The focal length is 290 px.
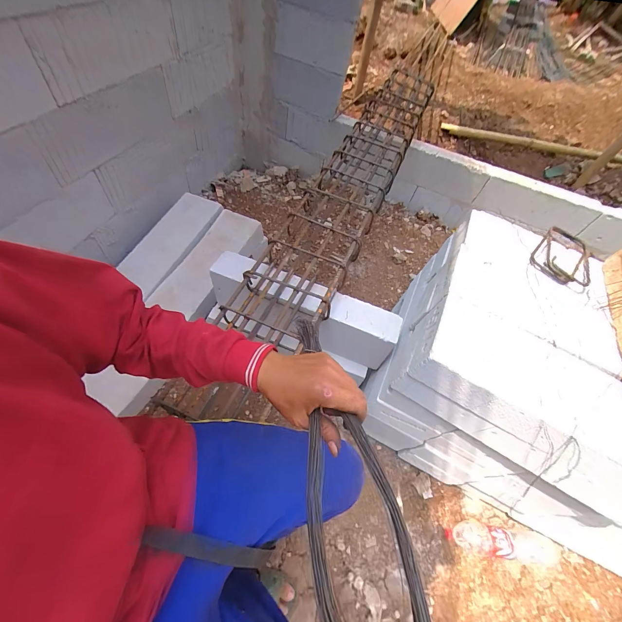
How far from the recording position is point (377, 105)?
1.217m

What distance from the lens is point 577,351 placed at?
63.5cm

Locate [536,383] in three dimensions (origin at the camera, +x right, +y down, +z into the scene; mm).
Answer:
(442, 142, 574)

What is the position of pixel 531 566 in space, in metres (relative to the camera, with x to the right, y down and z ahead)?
(0.701, 0.811, 0.929)

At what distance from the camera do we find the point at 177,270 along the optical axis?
45.43 inches

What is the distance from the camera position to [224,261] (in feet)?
2.940

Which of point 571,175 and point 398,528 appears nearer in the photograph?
point 398,528

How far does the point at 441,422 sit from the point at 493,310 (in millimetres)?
309

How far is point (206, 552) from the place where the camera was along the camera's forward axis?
0.376 m

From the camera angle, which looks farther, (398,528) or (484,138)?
(484,138)

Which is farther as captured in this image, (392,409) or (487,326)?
(392,409)

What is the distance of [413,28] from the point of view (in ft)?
4.845

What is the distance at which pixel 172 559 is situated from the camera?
0.376 metres

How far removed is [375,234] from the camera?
1606 millimetres

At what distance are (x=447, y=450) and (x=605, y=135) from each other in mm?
2046

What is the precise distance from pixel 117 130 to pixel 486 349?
48.63 inches

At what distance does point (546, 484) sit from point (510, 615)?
0.498 metres

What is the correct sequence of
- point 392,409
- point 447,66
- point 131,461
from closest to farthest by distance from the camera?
point 131,461 < point 392,409 < point 447,66

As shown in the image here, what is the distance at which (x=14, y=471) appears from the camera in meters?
0.191

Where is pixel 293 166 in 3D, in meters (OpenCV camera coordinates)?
(-0.109, -0.912, 1.848)

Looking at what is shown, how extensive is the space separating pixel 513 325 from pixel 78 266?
78.1 centimetres

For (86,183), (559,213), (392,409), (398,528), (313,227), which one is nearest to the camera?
(398,528)

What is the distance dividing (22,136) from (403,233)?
1.555 meters
